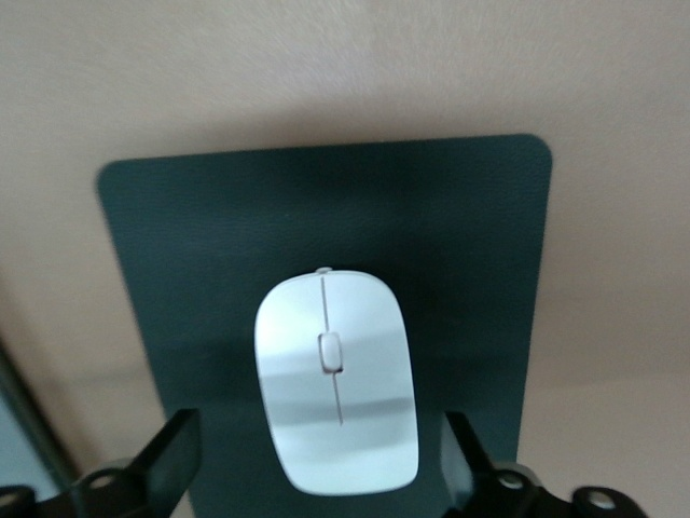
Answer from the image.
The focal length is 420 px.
| end effector line-up move for the mouse (millimetres; use signs: + is right and down) | 5, -22 |
